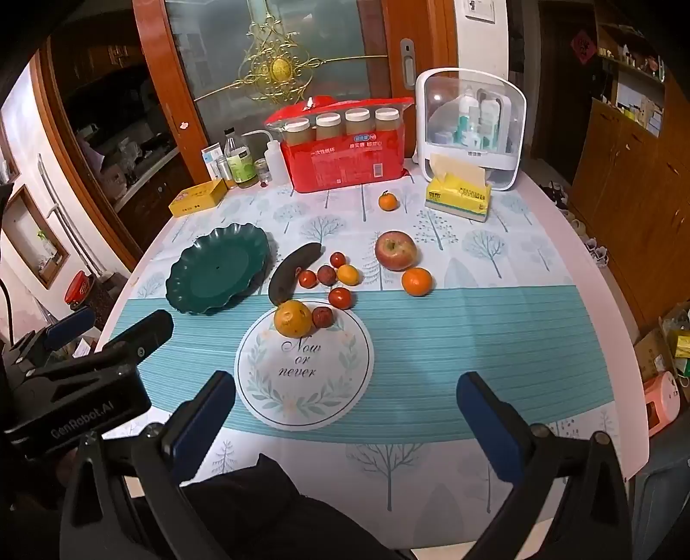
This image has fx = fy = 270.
Is it point 513,425 or point 227,163 that's farther from the camera? Reply in plain English. -> Point 227,163 is the more distant one.
How do point 184,198 and point 396,210 compare, which is closer to the camera? Reply in plain English. -> It looks like point 396,210 is nearer.
What is the depth value of point 298,160? I need it in centimetres. Reply in plain English. -> The depth is 54.4 cm.
90 cm — is point 448,200 closer than that to the camera? (Y/N) -> Y
Distance, point 298,160 to point 557,328? I need it in centimetres. Reply in plain English. -> 61.9 cm or so.
What's the distance from my viewpoint to point 557,328? I need it in centimetres. Reply in plain English. -> I'd say 31.8 cm.
Using depth, how far is point 184,198 from point 396,210? I need it in centimetres. Reply in plain English. -> Best guess: 64.1 cm.
